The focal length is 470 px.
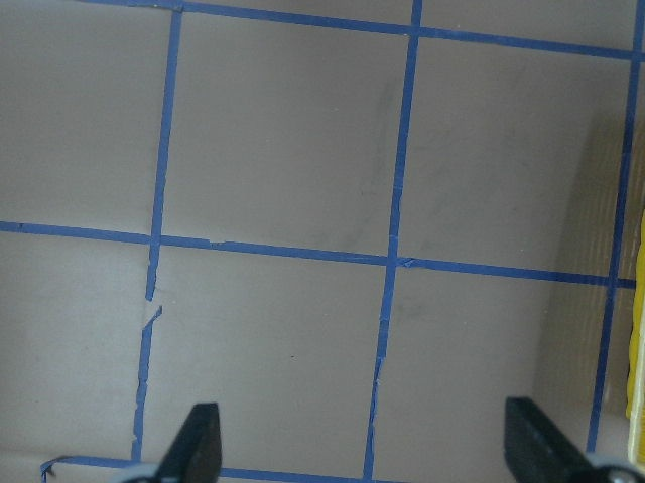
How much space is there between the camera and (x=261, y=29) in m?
0.47

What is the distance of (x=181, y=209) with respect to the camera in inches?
18.74

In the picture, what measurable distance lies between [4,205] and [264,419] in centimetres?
34.3

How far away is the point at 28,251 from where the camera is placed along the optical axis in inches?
18.65

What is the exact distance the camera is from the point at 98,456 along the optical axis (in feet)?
1.58

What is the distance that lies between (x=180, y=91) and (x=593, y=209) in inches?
17.39

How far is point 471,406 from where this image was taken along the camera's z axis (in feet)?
1.61

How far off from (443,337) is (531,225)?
148mm

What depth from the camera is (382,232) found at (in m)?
0.48

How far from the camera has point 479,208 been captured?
0.48 meters

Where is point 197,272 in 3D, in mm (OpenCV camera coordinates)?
(-130, 29, 479)

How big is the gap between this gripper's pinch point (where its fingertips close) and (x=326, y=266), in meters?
0.32

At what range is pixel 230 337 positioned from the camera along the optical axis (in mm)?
482

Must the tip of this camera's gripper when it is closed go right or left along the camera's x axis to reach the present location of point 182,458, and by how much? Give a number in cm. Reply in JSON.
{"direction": "left", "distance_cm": 4.6}

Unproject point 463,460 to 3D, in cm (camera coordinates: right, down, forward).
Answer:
(14.7, 23.0, 49.4)

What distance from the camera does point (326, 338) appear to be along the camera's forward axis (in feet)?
1.59

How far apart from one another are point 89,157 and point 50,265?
116mm

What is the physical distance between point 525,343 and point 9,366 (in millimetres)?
535

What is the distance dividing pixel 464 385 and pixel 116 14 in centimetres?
52.0

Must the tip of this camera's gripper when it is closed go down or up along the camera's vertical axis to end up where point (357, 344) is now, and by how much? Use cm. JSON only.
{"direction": "down", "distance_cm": 4.7}

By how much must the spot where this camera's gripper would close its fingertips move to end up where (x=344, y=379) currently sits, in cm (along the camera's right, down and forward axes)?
(0.9, 8.4, 32.7)

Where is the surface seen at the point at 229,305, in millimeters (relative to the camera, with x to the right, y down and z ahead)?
(-97, 64, 481)
